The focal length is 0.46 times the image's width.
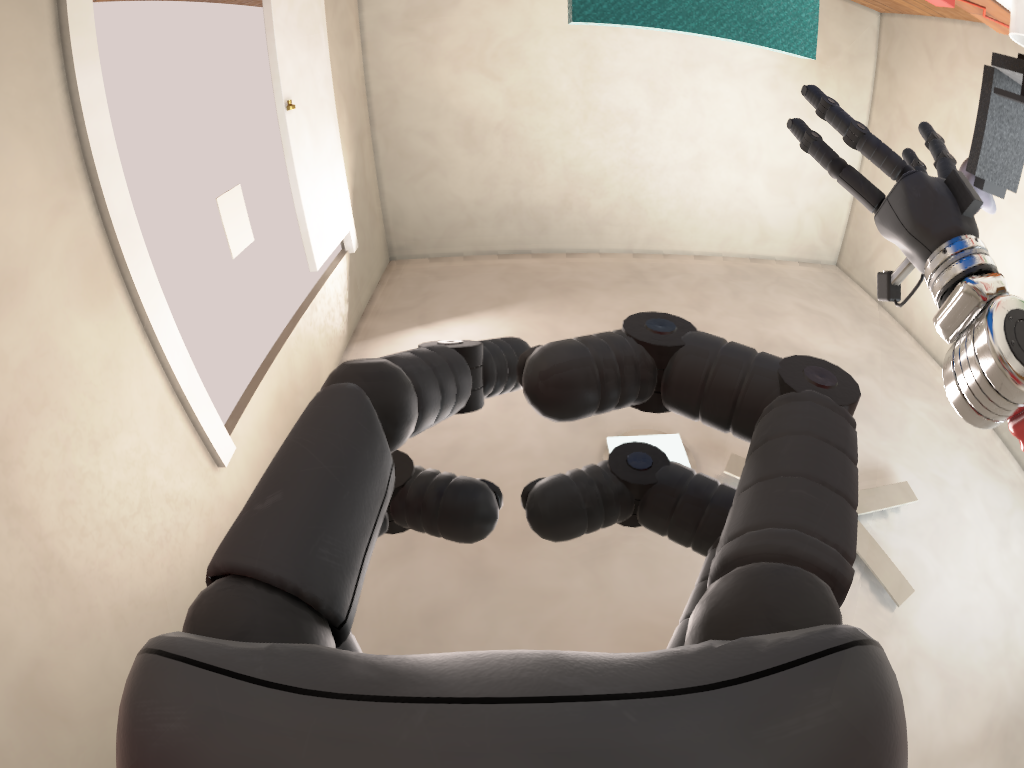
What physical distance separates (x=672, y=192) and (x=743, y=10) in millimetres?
3405

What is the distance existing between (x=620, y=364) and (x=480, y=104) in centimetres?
371.6

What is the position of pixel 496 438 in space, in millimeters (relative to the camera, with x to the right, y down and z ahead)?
(-74, 261, 2236)

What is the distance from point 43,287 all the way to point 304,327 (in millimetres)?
1581

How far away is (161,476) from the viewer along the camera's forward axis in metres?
1.145

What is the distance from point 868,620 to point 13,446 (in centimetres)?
272.8

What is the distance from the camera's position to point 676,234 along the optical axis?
12.469 feet

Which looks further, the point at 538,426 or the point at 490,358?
the point at 538,426

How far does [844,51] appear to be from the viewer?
2578 millimetres

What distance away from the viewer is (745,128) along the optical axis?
10.357 ft

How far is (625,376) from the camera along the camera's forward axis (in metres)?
0.086

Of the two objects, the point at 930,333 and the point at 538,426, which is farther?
the point at 930,333

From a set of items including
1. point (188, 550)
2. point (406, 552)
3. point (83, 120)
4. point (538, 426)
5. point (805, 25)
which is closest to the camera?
point (805, 25)

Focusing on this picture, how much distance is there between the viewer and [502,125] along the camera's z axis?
3.239 meters

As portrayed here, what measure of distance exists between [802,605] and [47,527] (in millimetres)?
1317

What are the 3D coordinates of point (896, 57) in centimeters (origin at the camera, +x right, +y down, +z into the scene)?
(323.5, -274.7, 230.6)

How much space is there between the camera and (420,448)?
219.5 centimetres

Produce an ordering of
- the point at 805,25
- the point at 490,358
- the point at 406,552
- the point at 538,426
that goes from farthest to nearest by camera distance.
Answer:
the point at 538,426
the point at 406,552
the point at 805,25
the point at 490,358

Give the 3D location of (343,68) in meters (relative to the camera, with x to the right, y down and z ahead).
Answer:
(-1.126, -2.109, 2.510)

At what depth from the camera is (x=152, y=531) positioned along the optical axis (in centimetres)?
106.8

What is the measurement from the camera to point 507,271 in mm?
3666

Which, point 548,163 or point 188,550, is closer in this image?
point 188,550

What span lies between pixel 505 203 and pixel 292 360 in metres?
2.282
